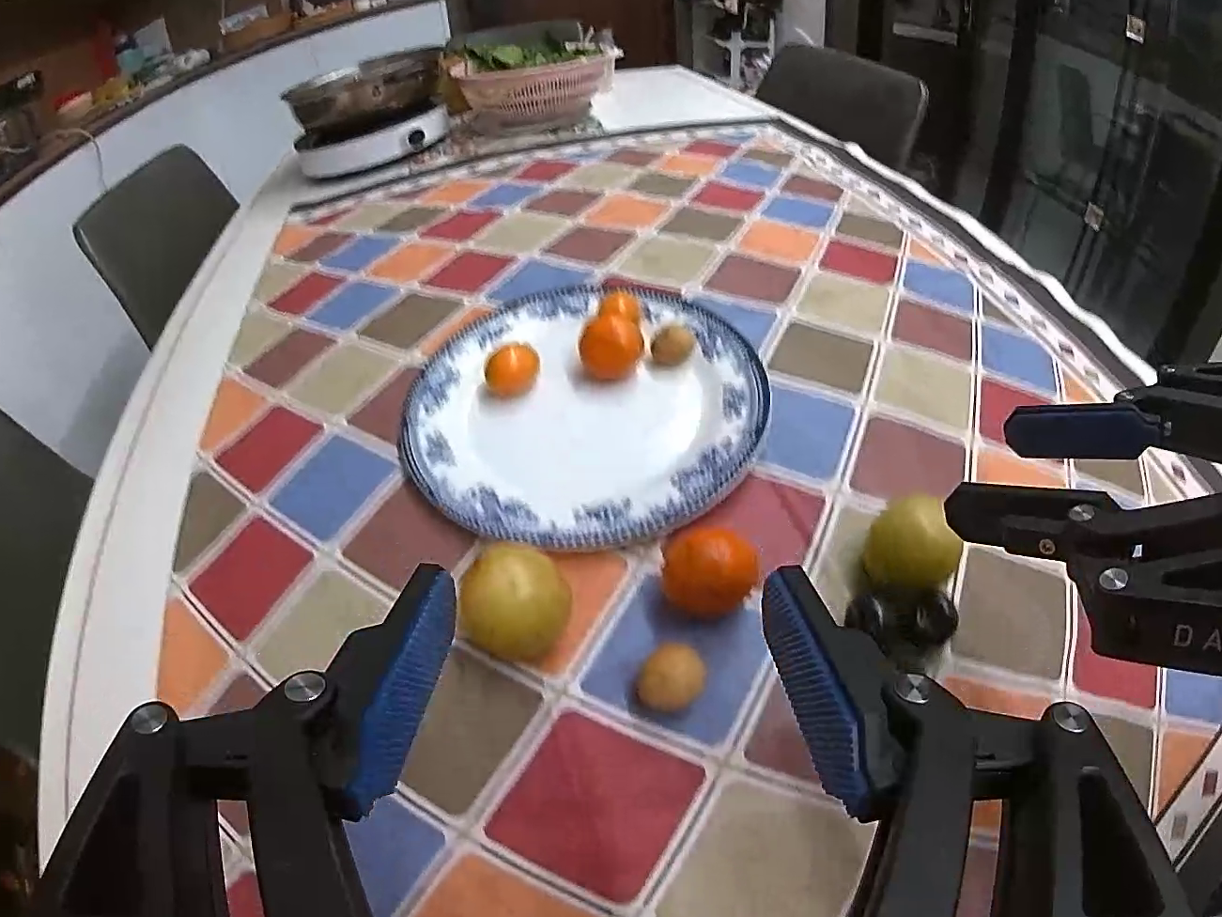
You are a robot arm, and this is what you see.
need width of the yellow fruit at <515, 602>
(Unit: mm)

47 mm.

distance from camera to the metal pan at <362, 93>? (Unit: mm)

644 mm.

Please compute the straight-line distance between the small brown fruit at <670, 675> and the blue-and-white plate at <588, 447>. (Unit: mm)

144 mm.

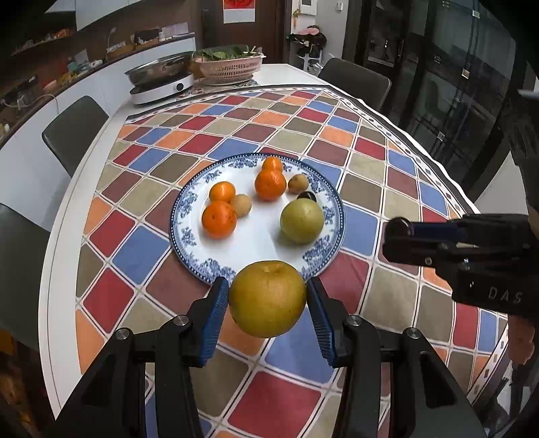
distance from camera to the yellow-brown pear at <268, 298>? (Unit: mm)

100 mm.

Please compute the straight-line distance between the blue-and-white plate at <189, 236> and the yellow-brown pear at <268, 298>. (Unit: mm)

161 mm.

